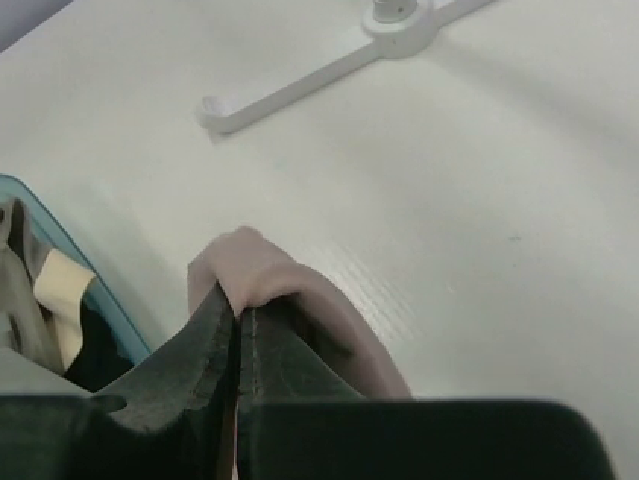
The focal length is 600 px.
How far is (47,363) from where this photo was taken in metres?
0.357

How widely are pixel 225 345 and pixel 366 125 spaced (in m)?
0.387

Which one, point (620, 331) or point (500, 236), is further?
point (500, 236)

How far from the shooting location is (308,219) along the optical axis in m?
0.437

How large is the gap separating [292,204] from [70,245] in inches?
6.34

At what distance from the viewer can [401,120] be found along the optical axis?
457 mm

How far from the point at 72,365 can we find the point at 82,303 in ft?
0.131

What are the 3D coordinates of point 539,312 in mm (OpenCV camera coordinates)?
(123, 40, 350)

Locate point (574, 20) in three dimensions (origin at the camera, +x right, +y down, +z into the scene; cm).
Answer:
(18.8, -16.3, 45.3)

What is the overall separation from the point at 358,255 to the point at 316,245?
33 mm

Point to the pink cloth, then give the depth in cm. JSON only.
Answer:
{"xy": [263, 269], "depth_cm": 13.0}

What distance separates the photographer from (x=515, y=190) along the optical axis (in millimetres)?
395

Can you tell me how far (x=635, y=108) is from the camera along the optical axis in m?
0.398

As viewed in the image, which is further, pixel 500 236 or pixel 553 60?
pixel 553 60

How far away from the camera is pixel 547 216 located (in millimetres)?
379

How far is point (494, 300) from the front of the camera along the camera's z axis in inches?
14.26

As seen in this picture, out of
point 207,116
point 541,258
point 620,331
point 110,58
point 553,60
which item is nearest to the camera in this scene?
point 620,331

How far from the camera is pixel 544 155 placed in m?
0.402
